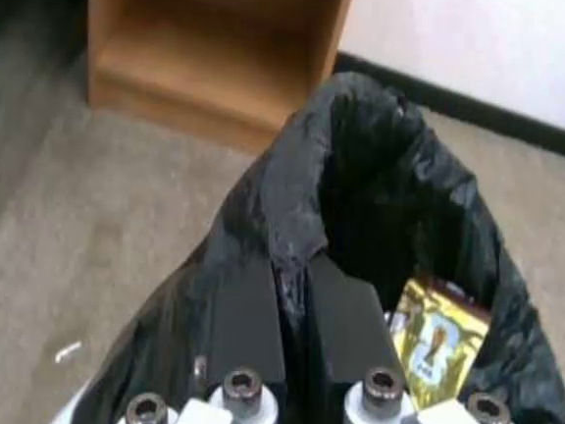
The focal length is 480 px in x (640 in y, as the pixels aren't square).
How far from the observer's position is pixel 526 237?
98.5cm

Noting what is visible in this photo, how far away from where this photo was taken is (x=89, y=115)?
0.835m

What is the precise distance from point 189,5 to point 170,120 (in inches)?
10.44

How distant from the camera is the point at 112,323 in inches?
23.61

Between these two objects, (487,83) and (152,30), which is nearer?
(152,30)

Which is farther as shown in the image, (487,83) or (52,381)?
(487,83)

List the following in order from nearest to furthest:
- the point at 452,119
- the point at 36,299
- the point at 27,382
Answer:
the point at 27,382 < the point at 36,299 < the point at 452,119

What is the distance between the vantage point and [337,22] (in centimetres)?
77.4

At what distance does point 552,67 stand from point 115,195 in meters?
0.973

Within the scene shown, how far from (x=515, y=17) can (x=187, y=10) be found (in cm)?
69.4

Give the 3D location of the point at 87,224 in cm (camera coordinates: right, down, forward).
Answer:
(-28.5, 1.3, 68.8)

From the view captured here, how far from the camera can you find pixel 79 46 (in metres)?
0.956

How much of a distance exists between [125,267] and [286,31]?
1.946 ft

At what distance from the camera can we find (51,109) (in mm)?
818

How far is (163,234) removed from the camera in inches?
28.23

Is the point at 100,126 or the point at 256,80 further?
the point at 256,80

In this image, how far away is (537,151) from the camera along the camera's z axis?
3.991ft

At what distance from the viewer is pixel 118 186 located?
751mm

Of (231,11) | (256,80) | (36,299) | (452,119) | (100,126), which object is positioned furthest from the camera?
(452,119)

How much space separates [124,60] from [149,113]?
80mm

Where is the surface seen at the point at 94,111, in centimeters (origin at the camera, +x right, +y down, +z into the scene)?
(-33.4, -13.4, 84.6)

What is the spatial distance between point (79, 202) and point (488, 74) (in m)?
0.915

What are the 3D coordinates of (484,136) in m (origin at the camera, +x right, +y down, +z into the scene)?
(0.470, -0.129, 1.184)
